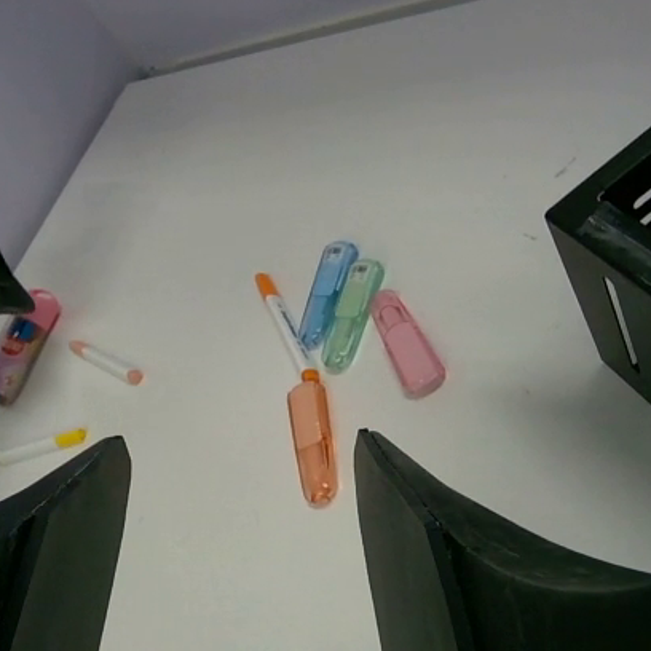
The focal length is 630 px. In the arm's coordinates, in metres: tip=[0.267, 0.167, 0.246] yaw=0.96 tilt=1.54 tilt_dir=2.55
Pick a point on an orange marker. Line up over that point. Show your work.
Orange marker: pixel (311, 441)
Where the gripper would land: (513, 642)
Gap right in the image ≈ -0.092 m
Gap up in the image ≈ 0.131 m
Image right, in the arm's axes = (cos(yaw), sin(yaw)) = (cos(0.96), sin(0.96)) = (0.574, 0.819)
Image up, in the arm's axes = (-sin(yaw), cos(yaw)) = (-0.819, 0.574)
Move = gap right × image right + gap up × image up = -0.092 × (0.574, 0.819) + 0.131 × (-0.819, 0.574) = (-0.160, 0.000) m
New position = tip + move = (0.267, 0.167) + (-0.160, 0.000) = (0.107, 0.167) m
Distance to move = √((-0.160)² + 0.000²) = 0.160 m
Already lined up (within 0.02 m)? 0.160 ≥ 0.02, so no
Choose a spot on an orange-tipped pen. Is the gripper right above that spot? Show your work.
Orange-tipped pen: pixel (281, 329)
Where the gripper would land: (513, 642)
Gap right in the image ≈ -0.110 m
Gap up in the image ≈ 0.233 m
Image right, in the arm's axes = (cos(yaw), sin(yaw)) = (cos(0.96), sin(0.96)) = (0.574, 0.819)
Image up, in the arm's axes = (-sin(yaw), cos(yaw)) = (-0.819, 0.574)
Move = gap right × image right + gap up × image up = -0.110 × (0.574, 0.819) + 0.233 × (-0.819, 0.574) = (-0.254, 0.044) m
New position = tip + move = (0.267, 0.167) + (-0.254, 0.044) = (0.013, 0.211) m
Distance to move = √((-0.254)² + 0.044²) = 0.258 m
Lined up (within 0.02 m)? 0.258 ≥ 0.02, so no
